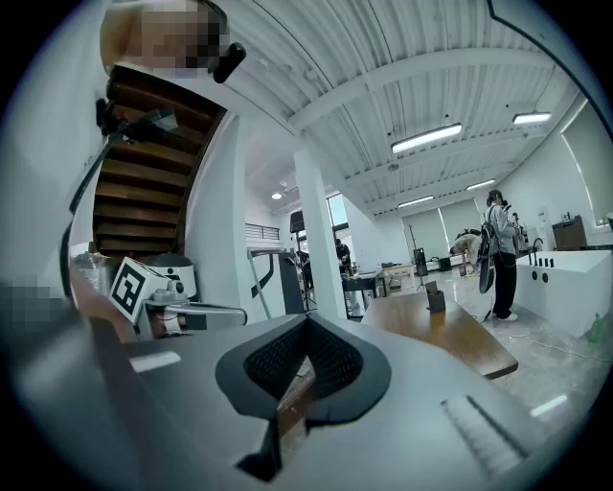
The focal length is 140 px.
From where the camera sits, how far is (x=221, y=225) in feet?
3.35

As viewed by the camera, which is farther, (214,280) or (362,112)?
(362,112)

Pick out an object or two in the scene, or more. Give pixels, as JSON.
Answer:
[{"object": "table", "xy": [451, 335]}]

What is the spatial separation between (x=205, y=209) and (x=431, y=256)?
20.844 feet

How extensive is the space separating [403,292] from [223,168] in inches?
179.37

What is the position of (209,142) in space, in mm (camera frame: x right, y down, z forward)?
(-1092, -1102, 1208)

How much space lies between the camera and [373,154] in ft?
7.65

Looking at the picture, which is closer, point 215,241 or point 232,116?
point 215,241

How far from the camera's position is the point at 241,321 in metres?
0.17

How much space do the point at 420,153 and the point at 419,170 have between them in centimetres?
89.8

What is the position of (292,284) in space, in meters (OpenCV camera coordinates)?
(-0.179, 0.464, 1.563)

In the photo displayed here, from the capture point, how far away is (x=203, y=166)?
1655mm

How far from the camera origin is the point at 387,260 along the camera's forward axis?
16.939 ft

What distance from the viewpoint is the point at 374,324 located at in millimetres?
703

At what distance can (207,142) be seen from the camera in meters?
1.18

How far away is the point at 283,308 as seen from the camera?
1380 millimetres

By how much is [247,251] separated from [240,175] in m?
0.62

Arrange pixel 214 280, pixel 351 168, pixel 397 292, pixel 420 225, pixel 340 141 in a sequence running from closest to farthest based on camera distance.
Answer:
1. pixel 214 280
2. pixel 340 141
3. pixel 351 168
4. pixel 397 292
5. pixel 420 225
